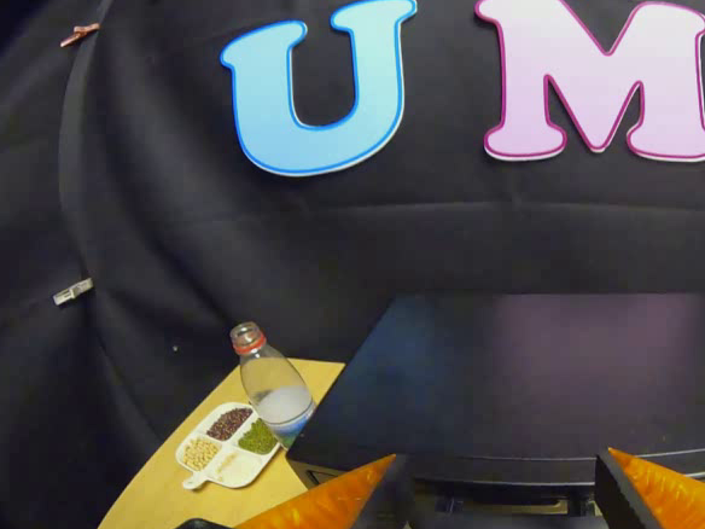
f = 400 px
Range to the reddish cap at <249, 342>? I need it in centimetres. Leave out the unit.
33.8
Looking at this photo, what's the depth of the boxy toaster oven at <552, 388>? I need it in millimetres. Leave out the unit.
201
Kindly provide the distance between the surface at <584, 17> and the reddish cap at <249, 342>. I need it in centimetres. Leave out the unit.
63.4
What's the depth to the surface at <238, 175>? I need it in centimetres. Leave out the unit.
66.1
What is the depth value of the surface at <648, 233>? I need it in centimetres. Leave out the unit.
46.3
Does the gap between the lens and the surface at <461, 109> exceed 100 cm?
No.
